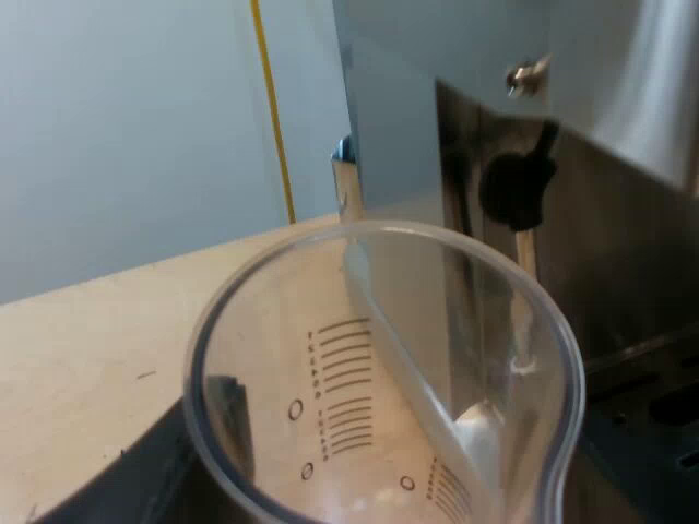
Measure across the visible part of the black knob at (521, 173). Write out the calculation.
Actual span ≈ 2.3 cm
Endpoints: (488, 164), (549, 181)
Span in pixels = √((549 − 488)² + (181 − 164)²) = 63 px
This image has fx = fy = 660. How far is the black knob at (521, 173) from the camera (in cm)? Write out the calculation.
Depth = focal length × actual span ÷ span in pixels = 660 × 2.3 ÷ 63 = 24.1 cm
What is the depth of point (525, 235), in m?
0.250
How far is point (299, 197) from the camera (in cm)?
110.5
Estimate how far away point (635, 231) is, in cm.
30.0
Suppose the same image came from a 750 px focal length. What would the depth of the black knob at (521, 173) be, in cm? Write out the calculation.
Depth = focal length × actual span ÷ span in pixels = 750 × 2.3 ÷ 63 = 27.4 cm
